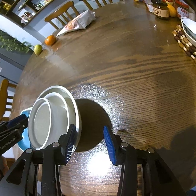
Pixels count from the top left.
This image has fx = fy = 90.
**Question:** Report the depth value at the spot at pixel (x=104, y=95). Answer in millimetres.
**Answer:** approximately 169 mm

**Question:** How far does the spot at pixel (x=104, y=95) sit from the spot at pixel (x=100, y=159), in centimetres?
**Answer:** approximately 11.3 cm

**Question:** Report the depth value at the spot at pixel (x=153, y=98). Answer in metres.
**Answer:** approximately 0.130 m

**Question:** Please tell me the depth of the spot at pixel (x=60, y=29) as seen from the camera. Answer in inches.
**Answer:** approximately 17.5 in

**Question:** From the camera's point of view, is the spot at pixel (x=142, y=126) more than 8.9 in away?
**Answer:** no

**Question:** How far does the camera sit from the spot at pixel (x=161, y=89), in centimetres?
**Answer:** approximately 12.8 cm

